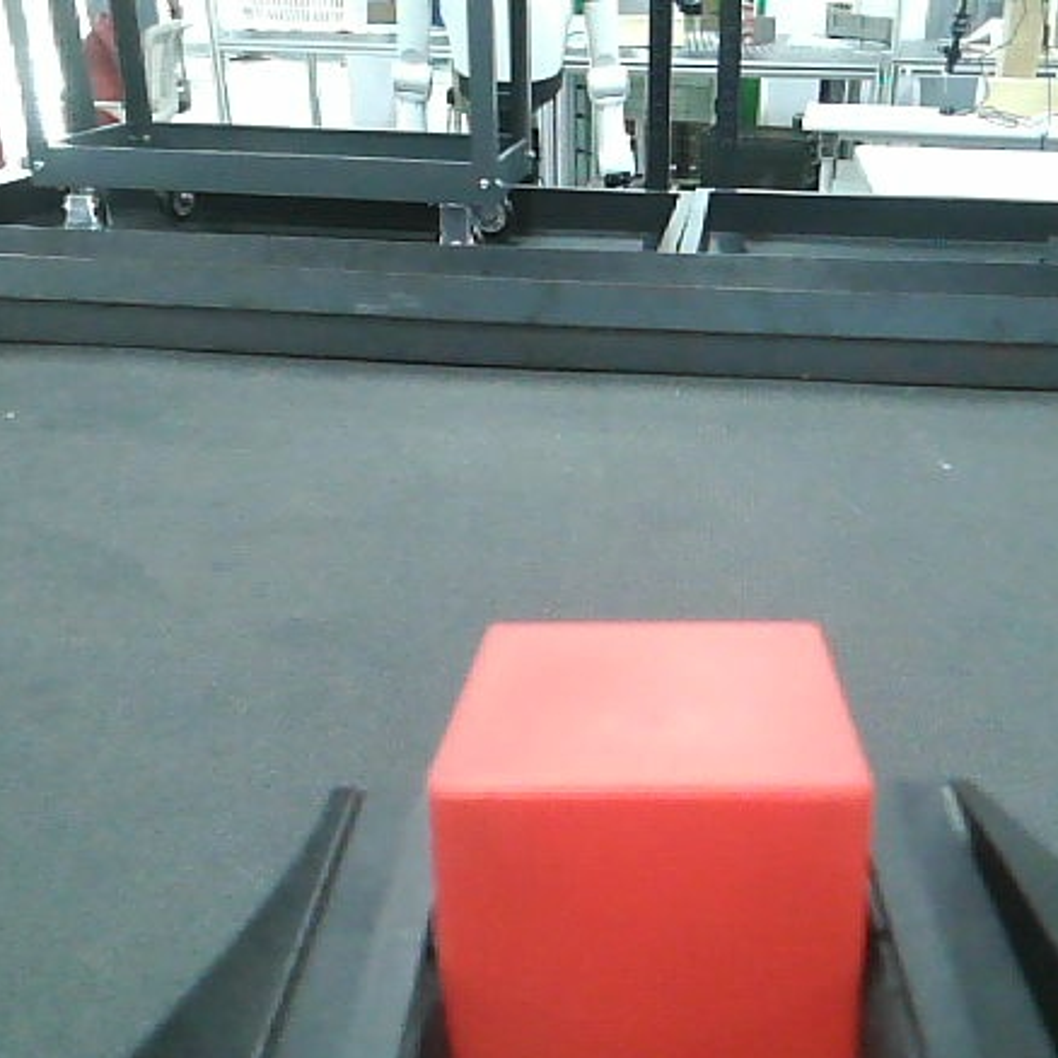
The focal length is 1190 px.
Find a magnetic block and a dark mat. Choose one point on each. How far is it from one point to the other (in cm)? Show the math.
Magnetic block: pixel (650, 909), depth ≈ 9.0 cm
Dark mat: pixel (228, 556), depth ≈ 70.9 cm
Gap across the image ≈ 24.6 cm
Depth gap = 70.9 - 9.0 = 61.9 cm
Total distance = sqrt(gap across the image^2 + depth gap^2) = sqrt(24.6^2 + 61.9^2) = 66.6 cm
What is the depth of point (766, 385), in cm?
99.3
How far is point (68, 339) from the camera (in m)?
1.06
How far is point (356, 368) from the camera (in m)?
1.02
